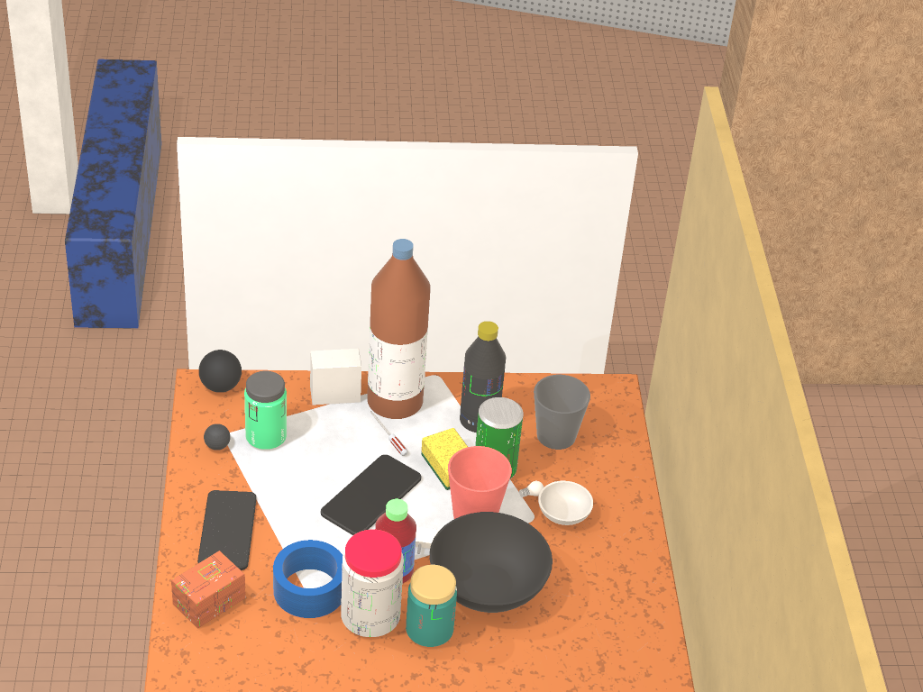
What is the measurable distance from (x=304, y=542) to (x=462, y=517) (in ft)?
0.751

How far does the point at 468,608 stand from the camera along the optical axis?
2.499 meters

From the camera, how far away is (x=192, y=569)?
2.452 meters

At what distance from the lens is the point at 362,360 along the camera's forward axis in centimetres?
324.2

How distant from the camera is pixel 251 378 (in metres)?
2.653

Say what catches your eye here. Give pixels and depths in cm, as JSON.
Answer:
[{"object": "screwdriver", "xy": [393, 439], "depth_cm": 272.2}, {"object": "phone", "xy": [228, 526], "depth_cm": 257.4}]

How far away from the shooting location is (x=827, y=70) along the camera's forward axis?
3.310 metres

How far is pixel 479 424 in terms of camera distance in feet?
8.624

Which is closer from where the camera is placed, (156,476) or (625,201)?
(625,201)

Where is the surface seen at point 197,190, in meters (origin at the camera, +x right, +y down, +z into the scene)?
(-0.438, -0.258, 2.966)

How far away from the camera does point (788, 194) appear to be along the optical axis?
3499 mm

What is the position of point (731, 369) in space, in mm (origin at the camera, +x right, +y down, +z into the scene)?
(354, 31, 2342)

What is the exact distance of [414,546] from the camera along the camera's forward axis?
8.189 feet

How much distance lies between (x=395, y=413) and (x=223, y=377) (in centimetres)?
26.9

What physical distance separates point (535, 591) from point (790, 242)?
1372 millimetres

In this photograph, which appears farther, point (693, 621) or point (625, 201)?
point (625, 201)

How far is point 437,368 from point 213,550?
0.827 meters

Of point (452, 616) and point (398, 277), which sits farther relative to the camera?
point (398, 277)
